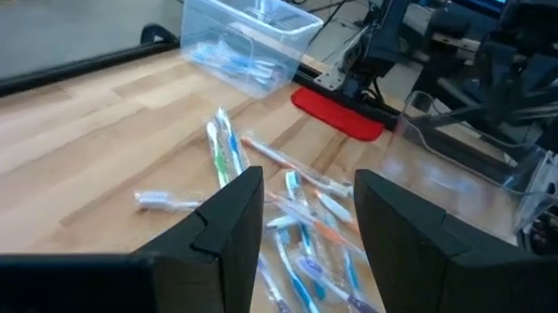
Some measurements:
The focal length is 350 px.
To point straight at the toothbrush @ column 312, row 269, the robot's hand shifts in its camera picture down.
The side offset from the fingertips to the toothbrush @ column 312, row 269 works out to 2.4 centimeters to the right.
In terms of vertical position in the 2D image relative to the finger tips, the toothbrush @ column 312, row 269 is further down.
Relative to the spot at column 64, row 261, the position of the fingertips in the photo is higher.
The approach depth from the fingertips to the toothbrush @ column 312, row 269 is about 18.9 centimeters.
